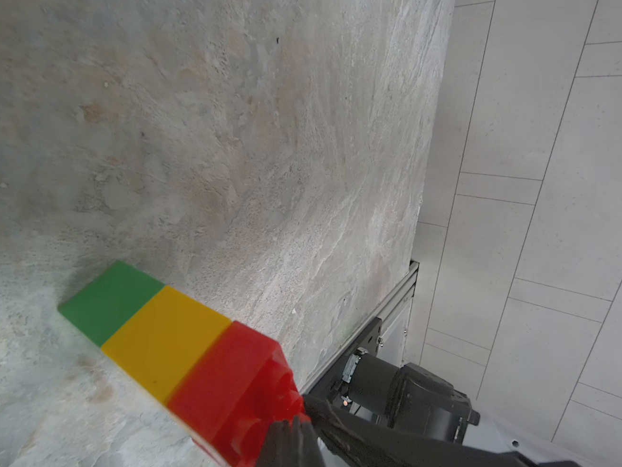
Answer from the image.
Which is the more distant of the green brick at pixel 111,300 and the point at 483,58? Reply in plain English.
When the green brick at pixel 111,300 and the point at 483,58 are compared by camera distance, the farther is the point at 483,58.
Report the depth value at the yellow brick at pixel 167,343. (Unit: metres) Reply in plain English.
The estimated depth of the yellow brick at pixel 167,343 from the camera is 0.105 metres.
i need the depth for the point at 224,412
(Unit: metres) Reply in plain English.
The point at 224,412 has a depth from the camera of 0.087 metres.
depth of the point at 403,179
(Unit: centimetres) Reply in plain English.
The distance from the camera to the point at 403,179 is 45.1 centimetres.
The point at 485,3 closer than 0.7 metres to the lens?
yes
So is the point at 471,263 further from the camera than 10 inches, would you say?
yes
